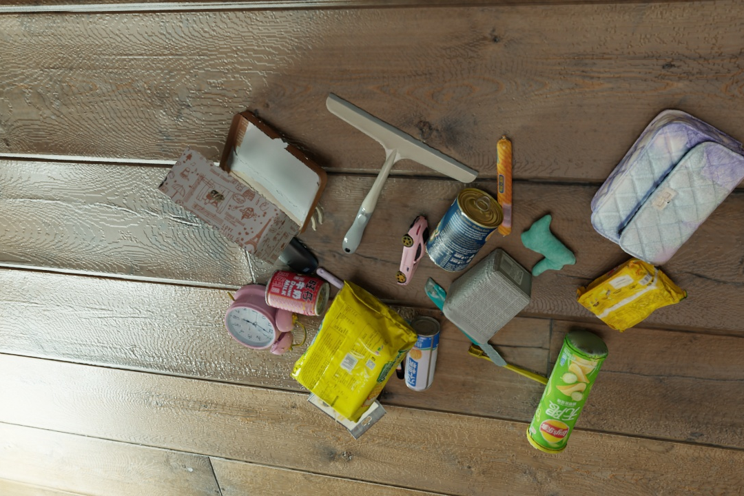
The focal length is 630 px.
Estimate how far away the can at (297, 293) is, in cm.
109.3
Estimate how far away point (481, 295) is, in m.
0.944
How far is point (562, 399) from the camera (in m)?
1.015
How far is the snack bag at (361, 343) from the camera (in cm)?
109.1
